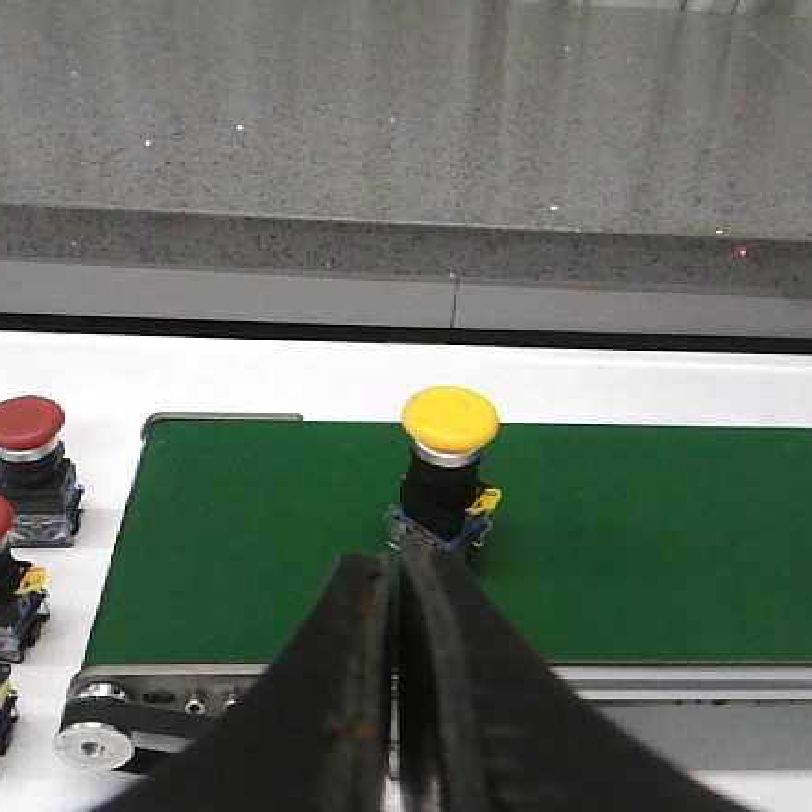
Teleop here, how wide is the yellow button located at (451, 419) so I can set the jaws in cm? 4
how far away is the yellow button located at (451, 419) from the camera in this shot
[cm] 35
